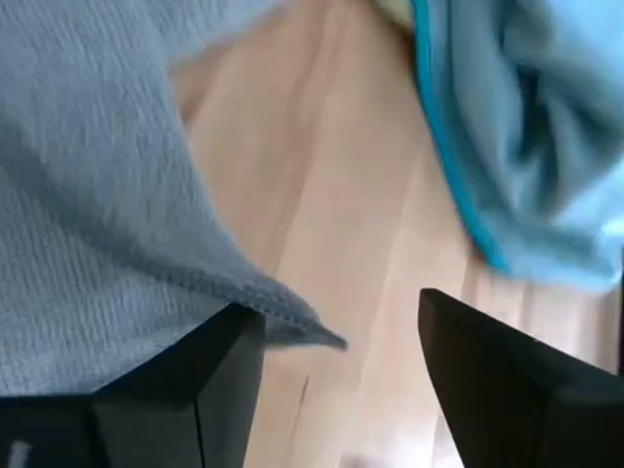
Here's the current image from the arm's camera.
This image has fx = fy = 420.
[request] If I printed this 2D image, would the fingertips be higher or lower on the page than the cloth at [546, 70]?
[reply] lower
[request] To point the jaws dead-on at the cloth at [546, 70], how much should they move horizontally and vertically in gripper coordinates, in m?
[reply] 0.105 metres right, then 0.060 metres up
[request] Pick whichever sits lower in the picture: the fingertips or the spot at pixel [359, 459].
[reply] the spot at pixel [359, 459]
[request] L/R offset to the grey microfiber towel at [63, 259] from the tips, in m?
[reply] 0.077 metres left
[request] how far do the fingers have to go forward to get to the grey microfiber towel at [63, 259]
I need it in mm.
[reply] 9 millimetres
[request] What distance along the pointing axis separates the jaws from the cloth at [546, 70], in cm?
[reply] 12.0 centimetres
